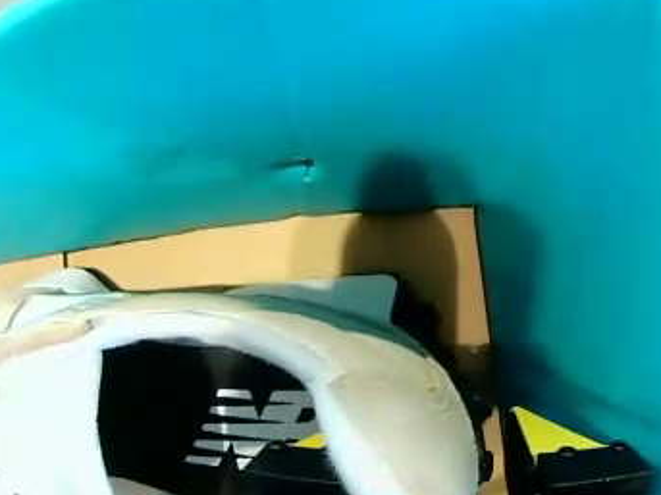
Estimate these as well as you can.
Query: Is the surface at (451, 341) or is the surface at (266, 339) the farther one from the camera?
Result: the surface at (451, 341)
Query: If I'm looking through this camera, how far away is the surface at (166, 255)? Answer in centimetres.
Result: 18.0 centimeters
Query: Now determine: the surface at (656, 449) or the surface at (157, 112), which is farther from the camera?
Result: the surface at (157, 112)
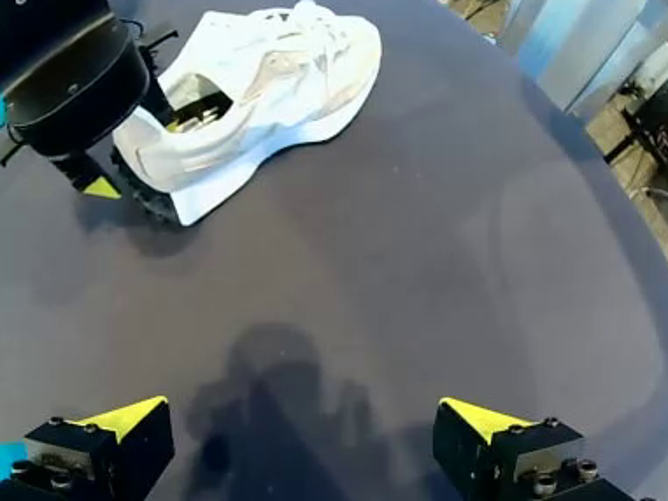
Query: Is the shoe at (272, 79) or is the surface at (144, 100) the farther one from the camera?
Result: the shoe at (272, 79)
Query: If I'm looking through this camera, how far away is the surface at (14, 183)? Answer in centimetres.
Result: 29.3 centimeters
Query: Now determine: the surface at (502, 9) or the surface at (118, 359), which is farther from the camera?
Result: the surface at (502, 9)
